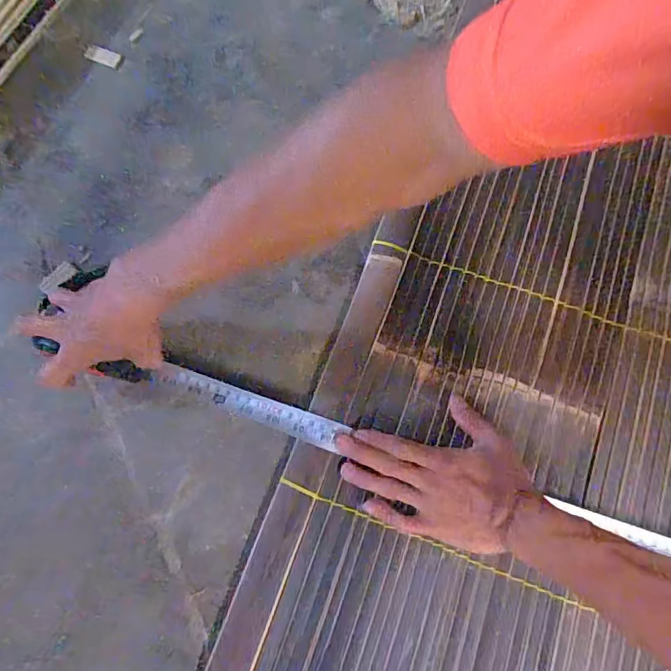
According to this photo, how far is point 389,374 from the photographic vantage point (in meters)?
0.421

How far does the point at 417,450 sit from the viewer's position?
390 millimetres

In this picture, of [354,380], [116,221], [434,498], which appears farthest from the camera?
[116,221]

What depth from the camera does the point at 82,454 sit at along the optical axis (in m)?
0.414

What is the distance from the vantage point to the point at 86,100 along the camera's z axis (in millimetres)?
509

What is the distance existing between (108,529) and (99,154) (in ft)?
1.223

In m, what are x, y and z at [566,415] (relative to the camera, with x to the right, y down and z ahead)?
(0.201, 0.070, 0.412)

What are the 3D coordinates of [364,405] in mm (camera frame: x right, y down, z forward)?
(25, 61, 413)

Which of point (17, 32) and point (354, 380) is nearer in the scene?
point (354, 380)

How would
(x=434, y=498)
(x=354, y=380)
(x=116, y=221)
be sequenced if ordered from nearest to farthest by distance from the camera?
(x=434, y=498) < (x=354, y=380) < (x=116, y=221)

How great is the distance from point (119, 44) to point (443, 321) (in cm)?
45.8

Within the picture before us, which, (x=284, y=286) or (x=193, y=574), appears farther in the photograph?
(x=284, y=286)

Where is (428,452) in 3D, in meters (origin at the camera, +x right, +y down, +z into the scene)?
(0.076, 0.096, 0.389)

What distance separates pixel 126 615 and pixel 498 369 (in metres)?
0.370

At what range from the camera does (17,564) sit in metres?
0.392

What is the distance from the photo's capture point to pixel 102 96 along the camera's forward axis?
0.514 meters

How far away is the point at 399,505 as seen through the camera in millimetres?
383

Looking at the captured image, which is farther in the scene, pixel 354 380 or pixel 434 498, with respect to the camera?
pixel 354 380

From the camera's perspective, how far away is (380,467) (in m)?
0.391

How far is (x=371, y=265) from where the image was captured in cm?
42.8

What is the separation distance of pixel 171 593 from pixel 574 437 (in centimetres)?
35.9

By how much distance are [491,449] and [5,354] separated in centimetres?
43.4

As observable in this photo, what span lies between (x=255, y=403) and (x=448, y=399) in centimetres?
16.7
